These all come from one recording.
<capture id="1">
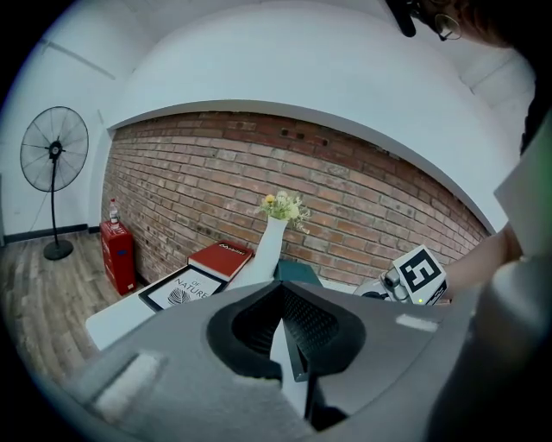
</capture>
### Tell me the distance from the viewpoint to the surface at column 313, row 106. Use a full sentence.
The distance between the camera and the surface at column 313, row 106 comes out to 400 millimeters.

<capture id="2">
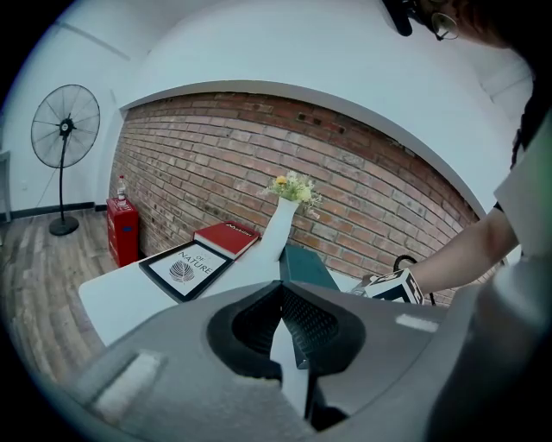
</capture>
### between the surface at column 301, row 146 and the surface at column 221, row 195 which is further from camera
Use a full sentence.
Of the surface at column 301, row 146 and the surface at column 221, row 195, the more remote from the camera is the surface at column 221, row 195.

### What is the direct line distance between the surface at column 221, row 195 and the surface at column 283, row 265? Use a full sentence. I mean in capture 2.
Measured in 3D, the distance from the surface at column 221, row 195 to the surface at column 283, row 265 is 474 millimeters.

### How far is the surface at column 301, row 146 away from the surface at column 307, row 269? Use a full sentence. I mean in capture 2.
The surface at column 301, row 146 and the surface at column 307, row 269 are 512 millimeters apart.

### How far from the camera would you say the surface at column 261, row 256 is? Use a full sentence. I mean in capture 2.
The depth of the surface at column 261, row 256 is 480 millimeters.

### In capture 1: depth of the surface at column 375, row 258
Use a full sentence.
Looking through the camera, the surface at column 375, row 258 is about 542 millimeters away.

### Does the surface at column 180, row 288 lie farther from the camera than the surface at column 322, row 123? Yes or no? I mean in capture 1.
no

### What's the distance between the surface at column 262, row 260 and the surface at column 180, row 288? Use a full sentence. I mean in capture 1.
The distance of the surface at column 262, row 260 from the surface at column 180, row 288 is about 284 millimeters.

